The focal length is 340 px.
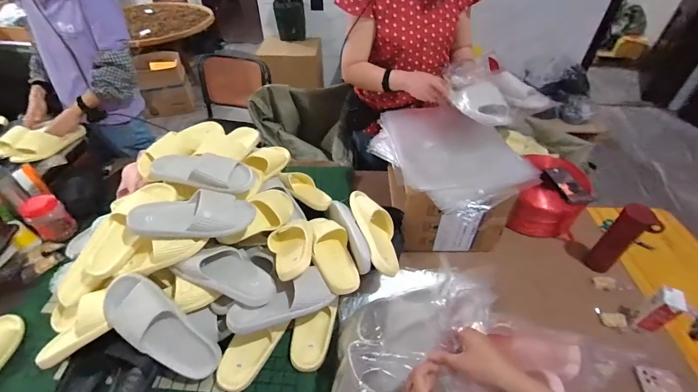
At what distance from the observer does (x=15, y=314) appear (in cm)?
83.6

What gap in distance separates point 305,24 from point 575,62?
68.93 inches

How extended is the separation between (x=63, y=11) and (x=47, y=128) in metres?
0.38

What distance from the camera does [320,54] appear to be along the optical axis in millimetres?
2361

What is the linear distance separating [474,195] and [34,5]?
1.42m

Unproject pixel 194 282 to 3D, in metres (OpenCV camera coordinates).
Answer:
(-0.337, 0.189, 0.734)

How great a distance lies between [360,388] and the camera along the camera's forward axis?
58.3 cm

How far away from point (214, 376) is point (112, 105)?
1.00 metres

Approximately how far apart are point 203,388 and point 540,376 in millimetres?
644

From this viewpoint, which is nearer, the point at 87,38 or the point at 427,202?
the point at 427,202

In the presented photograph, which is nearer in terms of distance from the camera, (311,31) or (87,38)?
(87,38)

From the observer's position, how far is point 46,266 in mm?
921

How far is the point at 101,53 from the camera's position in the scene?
43.36 inches

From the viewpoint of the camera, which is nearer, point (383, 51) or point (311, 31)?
point (383, 51)

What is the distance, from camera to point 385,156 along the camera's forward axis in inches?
37.31

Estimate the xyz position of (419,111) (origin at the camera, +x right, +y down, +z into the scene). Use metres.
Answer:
(0.214, -0.256, 1.022)

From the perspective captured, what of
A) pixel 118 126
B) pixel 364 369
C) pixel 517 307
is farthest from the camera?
pixel 118 126

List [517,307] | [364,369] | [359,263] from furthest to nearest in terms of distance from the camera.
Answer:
[517,307], [359,263], [364,369]

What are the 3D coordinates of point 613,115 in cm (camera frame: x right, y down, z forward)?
(172.9, -52.4, 220.1)

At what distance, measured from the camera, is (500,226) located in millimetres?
881

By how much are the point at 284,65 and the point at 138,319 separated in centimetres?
190.2

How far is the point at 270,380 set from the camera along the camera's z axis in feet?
2.40

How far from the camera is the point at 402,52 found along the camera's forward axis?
103.4 centimetres
